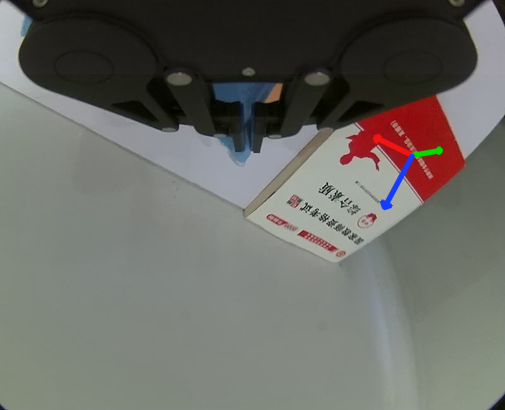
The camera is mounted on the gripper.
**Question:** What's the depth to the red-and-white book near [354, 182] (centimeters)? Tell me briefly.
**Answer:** About 26.9 centimetres from the camera.

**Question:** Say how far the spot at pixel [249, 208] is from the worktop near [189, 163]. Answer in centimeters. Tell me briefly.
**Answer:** Around 9.9 centimetres.

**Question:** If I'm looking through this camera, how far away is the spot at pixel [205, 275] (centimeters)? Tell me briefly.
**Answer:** The depth is 23.9 centimetres.

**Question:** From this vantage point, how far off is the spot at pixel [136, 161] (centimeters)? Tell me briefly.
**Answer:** Estimated at 26.8 centimetres.

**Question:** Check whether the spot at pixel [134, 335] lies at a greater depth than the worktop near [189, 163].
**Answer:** no

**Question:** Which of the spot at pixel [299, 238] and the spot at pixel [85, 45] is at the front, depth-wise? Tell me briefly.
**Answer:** The closer one is the spot at pixel [85, 45].

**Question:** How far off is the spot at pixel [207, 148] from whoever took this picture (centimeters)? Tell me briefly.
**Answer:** Estimated at 27.0 centimetres.

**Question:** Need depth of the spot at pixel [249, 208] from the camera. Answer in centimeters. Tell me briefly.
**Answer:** About 31.6 centimetres.

